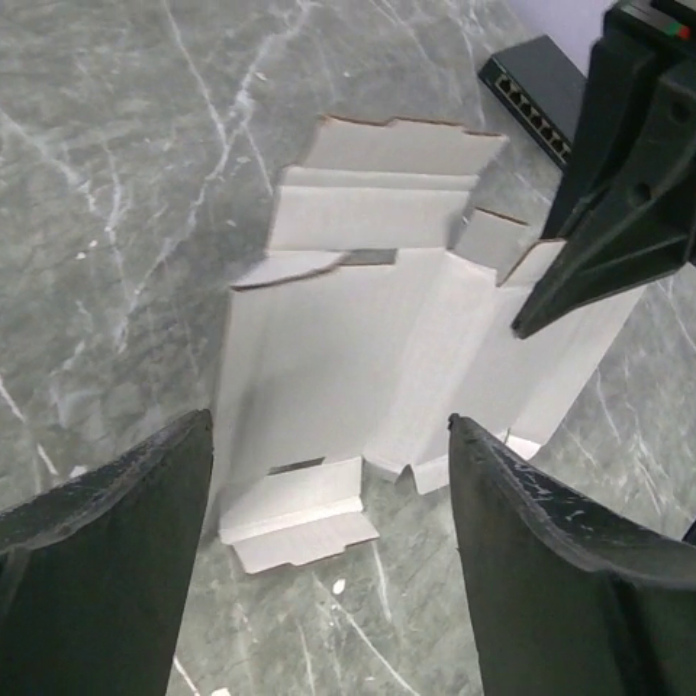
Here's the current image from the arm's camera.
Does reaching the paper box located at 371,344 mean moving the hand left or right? Right, that's it.
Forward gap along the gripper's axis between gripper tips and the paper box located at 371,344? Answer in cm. 9 cm forward.
